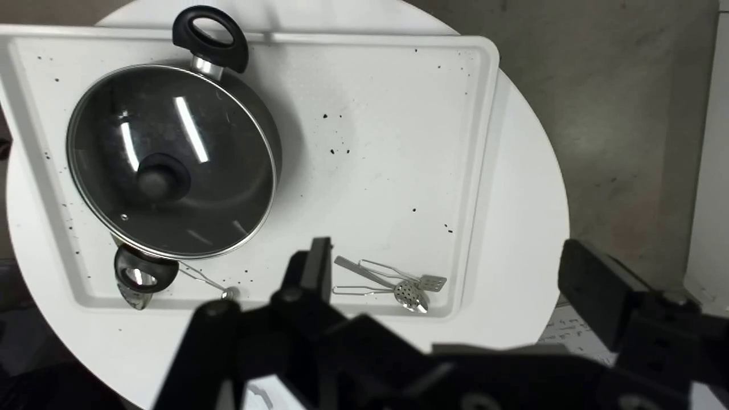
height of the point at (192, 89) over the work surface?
2.0 cm

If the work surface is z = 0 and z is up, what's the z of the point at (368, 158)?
0.0 cm

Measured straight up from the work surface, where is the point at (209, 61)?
9.5 cm

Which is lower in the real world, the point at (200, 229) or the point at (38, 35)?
The point at (38, 35)

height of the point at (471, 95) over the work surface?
0.0 cm

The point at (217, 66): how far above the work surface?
8.9 cm

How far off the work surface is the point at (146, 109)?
1.5 cm

